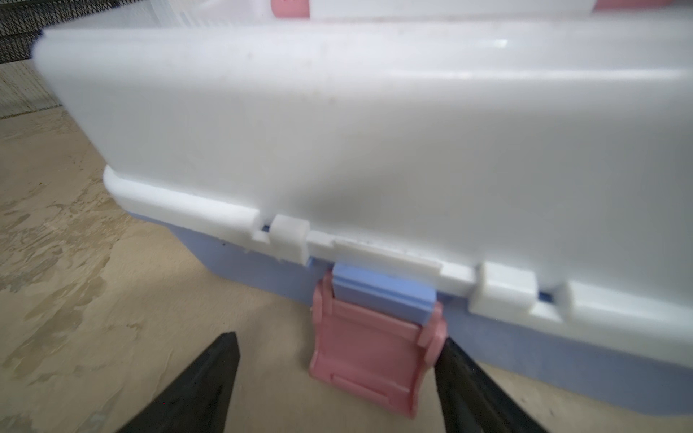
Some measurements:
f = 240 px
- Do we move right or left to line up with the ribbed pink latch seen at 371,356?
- Looks like right.
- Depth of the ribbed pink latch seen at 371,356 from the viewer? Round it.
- 4 inches, roughly.
